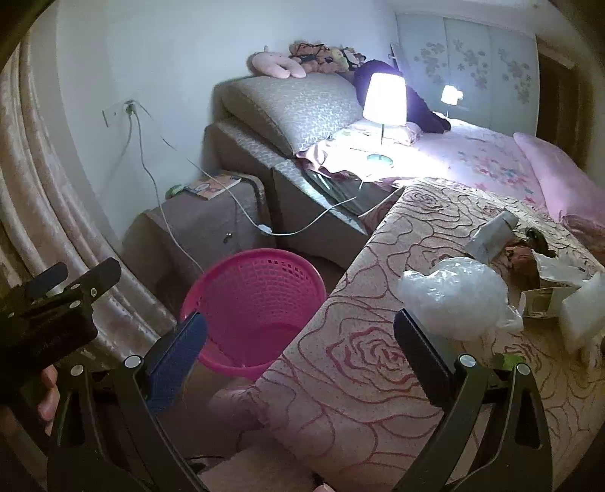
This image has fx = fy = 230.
For the spot at 337,297 versus the spot at 447,170, the deeper object is the spot at 447,170.
Given the spot at 336,246 and the spot at 256,443, the farther one from the lens is the spot at 336,246.
The spot at 295,151 sits 939 mm from the camera.
In the real scene, the spot at 447,170 and the spot at 336,246 are separated by 557 mm, point to point.
From the lens, the spot at 180,215 is about 806 mm away.
From the spot at 256,443 to the spot at 434,132 it is 1840 mm.
